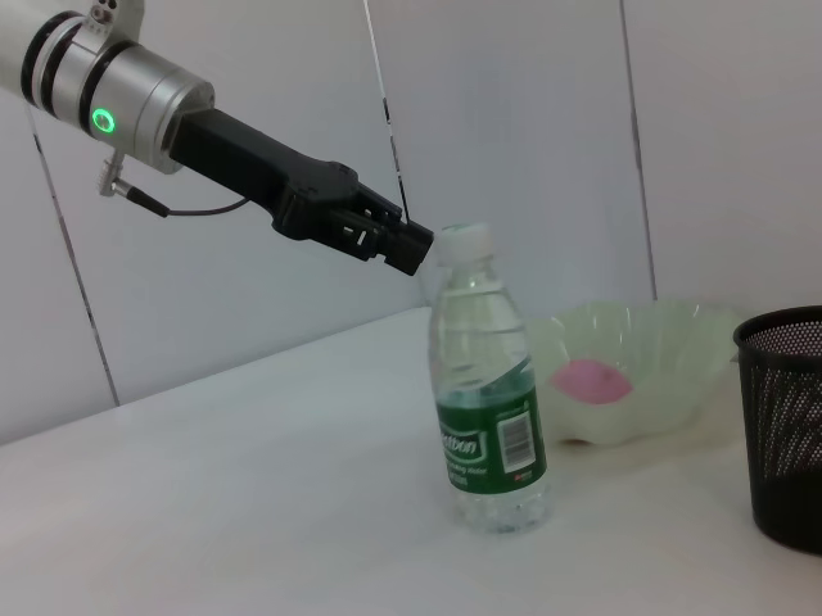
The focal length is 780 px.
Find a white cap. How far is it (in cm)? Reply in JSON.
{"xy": [464, 244], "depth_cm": 41.9}
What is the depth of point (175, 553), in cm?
50.8
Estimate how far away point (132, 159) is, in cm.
85.4
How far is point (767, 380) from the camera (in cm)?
37.6
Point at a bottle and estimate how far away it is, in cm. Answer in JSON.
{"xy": [483, 384], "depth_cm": 42.6}
